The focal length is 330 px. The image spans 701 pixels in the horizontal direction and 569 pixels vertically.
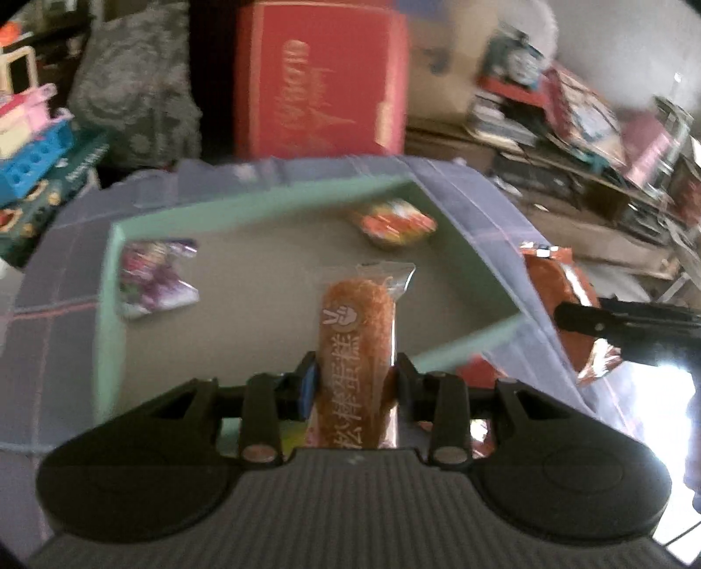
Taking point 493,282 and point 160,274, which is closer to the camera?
point 160,274

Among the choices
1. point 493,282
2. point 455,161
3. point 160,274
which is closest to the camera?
point 160,274

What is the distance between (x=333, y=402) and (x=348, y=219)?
328mm

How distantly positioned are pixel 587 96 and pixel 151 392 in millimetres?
1222

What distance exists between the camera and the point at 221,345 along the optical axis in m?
0.28

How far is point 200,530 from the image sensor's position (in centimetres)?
3.6

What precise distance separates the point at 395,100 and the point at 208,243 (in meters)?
0.48

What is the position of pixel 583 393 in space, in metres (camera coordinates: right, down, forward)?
(0.269, 0.132, 0.292)

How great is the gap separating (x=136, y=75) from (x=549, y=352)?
1140 millimetres

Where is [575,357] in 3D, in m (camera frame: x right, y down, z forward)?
(0.144, 0.050, 0.171)

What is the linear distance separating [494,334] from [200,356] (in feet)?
0.90

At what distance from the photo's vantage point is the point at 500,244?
44.6 cm

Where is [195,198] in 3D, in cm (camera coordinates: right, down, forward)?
(-22.8, -11.9, 42.0)

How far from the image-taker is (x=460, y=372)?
0.29 m

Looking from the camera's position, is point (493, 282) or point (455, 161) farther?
point (455, 161)

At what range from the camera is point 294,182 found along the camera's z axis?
472mm

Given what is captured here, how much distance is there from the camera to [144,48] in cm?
62.6

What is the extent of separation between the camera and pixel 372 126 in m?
0.61

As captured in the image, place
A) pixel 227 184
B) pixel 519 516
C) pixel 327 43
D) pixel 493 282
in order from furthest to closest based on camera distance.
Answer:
pixel 327 43, pixel 227 184, pixel 493 282, pixel 519 516

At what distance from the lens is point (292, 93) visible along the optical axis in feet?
1.78

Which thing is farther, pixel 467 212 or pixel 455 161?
pixel 455 161

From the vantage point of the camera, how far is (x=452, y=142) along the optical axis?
730 millimetres

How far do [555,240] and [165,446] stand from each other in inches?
47.99
